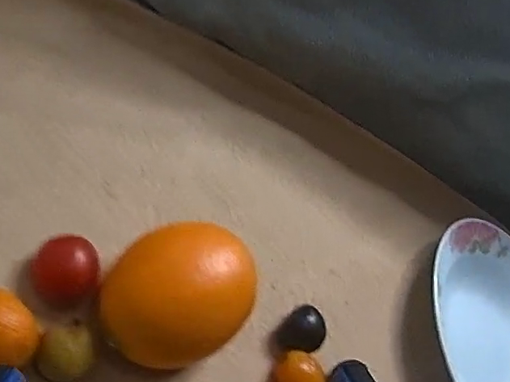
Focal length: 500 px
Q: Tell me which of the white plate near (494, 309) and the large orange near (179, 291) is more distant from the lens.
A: the white plate
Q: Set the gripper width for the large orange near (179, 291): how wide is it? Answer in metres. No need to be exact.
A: 0.07 m
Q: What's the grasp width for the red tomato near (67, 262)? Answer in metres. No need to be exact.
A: 0.03 m
